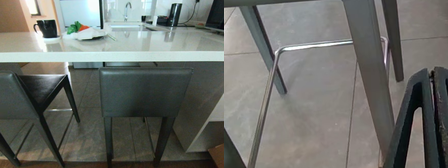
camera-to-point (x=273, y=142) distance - 3.3 ft.
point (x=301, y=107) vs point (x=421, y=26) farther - Point (x=421, y=26).
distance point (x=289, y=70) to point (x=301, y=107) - 0.7 ft.
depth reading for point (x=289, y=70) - 4.1 ft.
